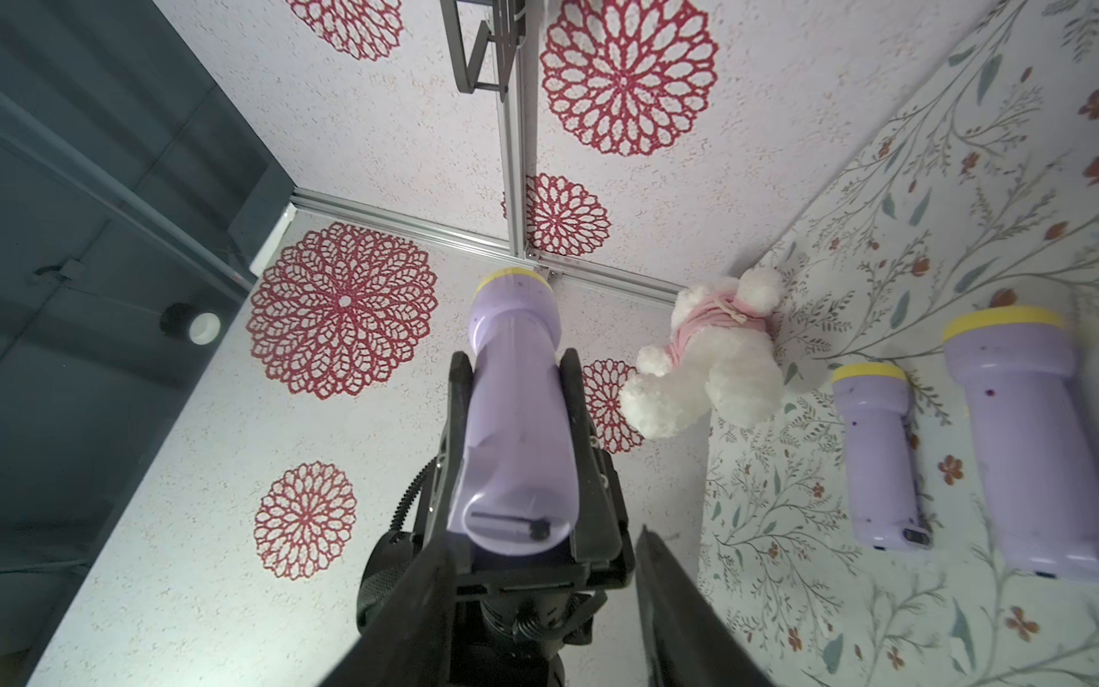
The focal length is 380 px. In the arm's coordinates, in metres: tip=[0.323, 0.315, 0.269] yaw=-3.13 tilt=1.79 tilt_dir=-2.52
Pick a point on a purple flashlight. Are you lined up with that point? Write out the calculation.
Purple flashlight: at (517, 494)
Going straight down, the gripper lands: right of the image
Error right in the image ≈ 0.011 m (measured parallel to the ground, though from here the point appears left of the landing spot)
Error up in the image ≈ -0.001 m
Image right, in the arm's axes = (cos(yaw), sin(yaw)) = (cos(-3.13), sin(-3.13)) = (-1.000, -0.012)
Image up, in the arm's axes = (-sin(yaw), cos(yaw)) = (0.012, -1.000)
Move = error right × image right + error up × image up = 0.011 × (-1.000, -0.012) + (-0.001) × (0.012, -1.000) = (-0.011, 0.001) m
Goal = tip + move = (0.323, 0.315) + (-0.011, 0.001) = (0.312, 0.316) m
Distance to move = √((-0.011)² + 0.001²) = 0.011 m
Lined up (within 0.02 m)? 0.011 < 0.02, so yes
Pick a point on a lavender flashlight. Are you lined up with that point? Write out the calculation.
Lavender flashlight: at (872, 392)
Going straight down, the gripper lands: right of the image
Error right in the image ≈ 0.167 m (measured parallel to the ground, though from here the point appears left of the landing spot)
Error up in the image ≈ 0.158 m
Image right, in the arm's axes = (cos(yaw), sin(yaw)) = (cos(-3.13), sin(-3.13)) = (-1.000, -0.012)
Image up, in the arm's axes = (-sin(yaw), cos(yaw)) = (0.012, -1.000)
Move = error right × image right + error up × image up = 0.167 × (-1.000, -0.012) + 0.158 × (0.012, -1.000) = (-0.165, -0.160) m
Goal = tip + move = (0.323, 0.315) + (-0.165, -0.160) = (0.158, 0.155) m
Distance to move = √((-0.165)² + (-0.160)²) = 0.230 m
Lined up (within 0.02 m)? 0.230 ≥ 0.02, so no
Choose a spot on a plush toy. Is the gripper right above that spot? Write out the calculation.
Plush toy: at (715, 368)
Going straight down, the gripper lands: right of the image
Error right in the image ≈ 0.216 m (measured parallel to the ground, though from here the point appears left of the landing spot)
Error up in the image ≈ 0.265 m
Image right, in the arm's axes = (cos(yaw), sin(yaw)) = (cos(-3.13), sin(-3.13)) = (-1.000, -0.012)
Image up, in the arm's axes = (-sin(yaw), cos(yaw)) = (0.012, -1.000)
Move = error right × image right + error up × image up = 0.216 × (-1.000, -0.012) + 0.265 × (0.012, -1.000) = (-0.213, -0.268) m
Goal = tip + move = (0.323, 0.315) + (-0.213, -0.268) = (0.110, 0.047) m
Distance to move = √((-0.213)² + (-0.268)²) = 0.342 m
Lined up (within 0.02 m)? 0.342 ≥ 0.02, so no
